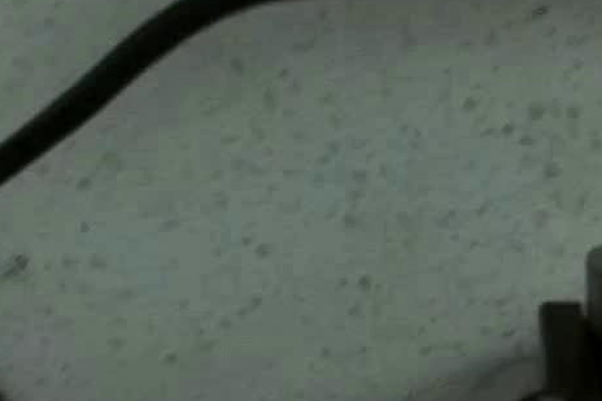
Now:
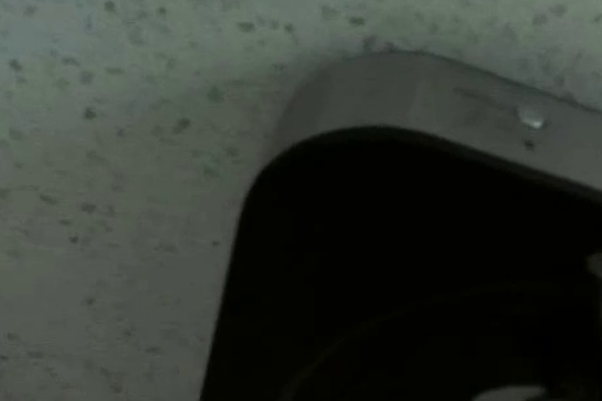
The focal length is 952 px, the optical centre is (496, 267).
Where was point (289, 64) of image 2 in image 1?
[462, 373]
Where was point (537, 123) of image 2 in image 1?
out of view
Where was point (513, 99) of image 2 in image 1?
out of view
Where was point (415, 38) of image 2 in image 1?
hidden
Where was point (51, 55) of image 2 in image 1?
[287, 394]
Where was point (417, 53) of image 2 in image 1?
hidden
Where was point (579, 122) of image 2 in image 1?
out of view
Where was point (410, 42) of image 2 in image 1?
hidden
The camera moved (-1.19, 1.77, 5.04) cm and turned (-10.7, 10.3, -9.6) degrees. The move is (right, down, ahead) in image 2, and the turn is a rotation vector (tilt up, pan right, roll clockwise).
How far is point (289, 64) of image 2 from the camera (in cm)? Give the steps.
Match in image 1: (462, 373)
Lens distortion: small
Without the rotation = (462, 373) rotated by (10.7, -10.3, 9.6) degrees = (286, 173)
Shift in y = 173 − 64 = 109 px
Pixels from centre = 173 − 267 = -94 px
Depth = (focal length × move down − pixels from centre × move ahead) / shift = (952 × 1.77 − (-94) × 5.04) / 109 = (1685.04 − (-473.76)) / 109 = 2158.8 / 109 = 19.8 cm
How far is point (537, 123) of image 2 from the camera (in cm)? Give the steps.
Match in image 1: out of view, so can't triangulate
Depth ≈ 18.0 cm
